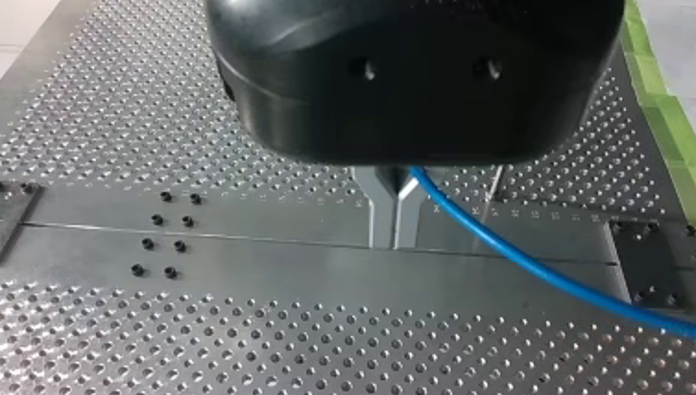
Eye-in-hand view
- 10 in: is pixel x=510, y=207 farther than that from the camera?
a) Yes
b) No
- a
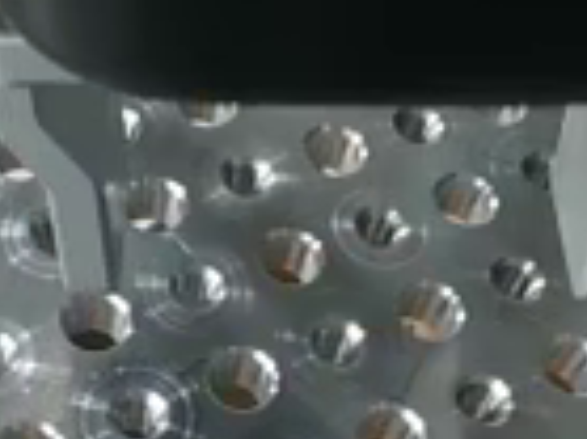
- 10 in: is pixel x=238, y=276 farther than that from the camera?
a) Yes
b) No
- b
